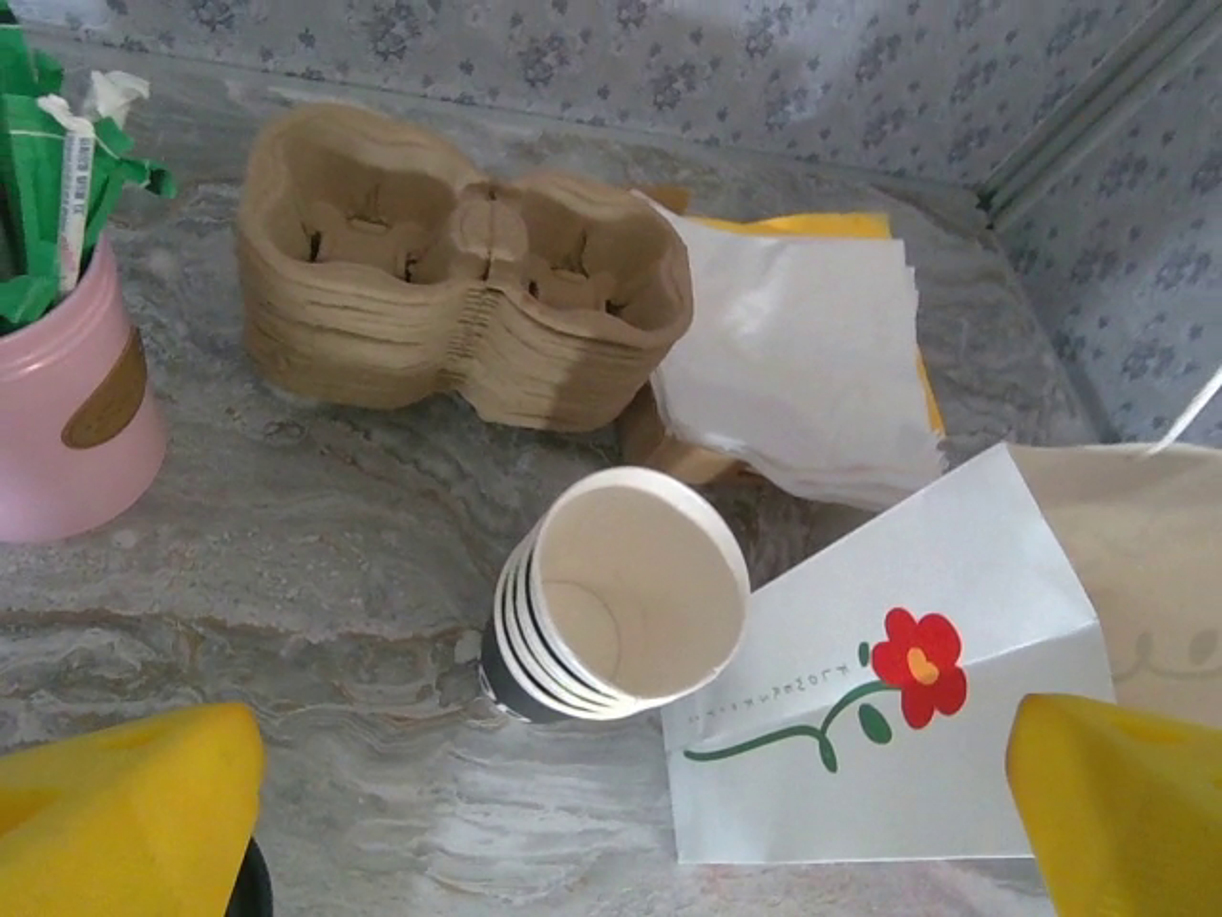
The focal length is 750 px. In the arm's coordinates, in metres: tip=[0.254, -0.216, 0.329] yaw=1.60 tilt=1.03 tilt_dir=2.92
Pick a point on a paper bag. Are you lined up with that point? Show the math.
Paper bag: pixel (850, 734)
Going straight down, the gripper lands at: (377, 855)
Error right in the image ≈ 0.147 m
Error up in the image ≈ 0.036 m
Image right, in the arm's axes = (cos(yaw), sin(yaw)) = (cos(1.60), sin(1.60)) = (-0.029, 1.000)
Image up, in the arm's axes = (-sin(yaw), cos(yaw)) = (-1.000, -0.029)
Move = error right * image right + error up * image up = 0.147 * (-0.029, 1.000) + 0.036 * (-1.000, -0.029) = (-0.040, 0.146) m
Target = tip + move = (0.254, -0.216) + (-0.040, 0.146) = (0.214, -0.070) m
Length of the move = sqrt((-0.040)^2 + 0.146^2) = 0.151 m
Lined up (within 0.02 m)? 0.151 >= 0.02, so no
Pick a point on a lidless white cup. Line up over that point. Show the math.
Lidless white cup: pixel (625, 591)
Going straight down, the gripper lands at: (377, 855)
Error right in the image ≈ 0.091 m
Error up in the image ≈ 0.113 m
Image right, in the arm's axes = (cos(yaw), sin(yaw)) = (cos(1.60), sin(1.60)) = (-0.029, 1.000)
Image up, in the arm's axes = (-sin(yaw), cos(yaw)) = (-1.000, -0.029)
Move = error right * image right + error up * image up = 0.091 * (-0.029, 1.000) + 0.113 * (-1.000, -0.029) = (-0.116, 0.088) m
Target = tip + move = (0.254, -0.216) + (-0.116, 0.088) = (0.138, -0.128) m
Length of the move = sqrt((-0.116)^2 + 0.088^2) = 0.146 m
Lined up before moving (within 0.02 m)? 0.146 >= 0.02, so no
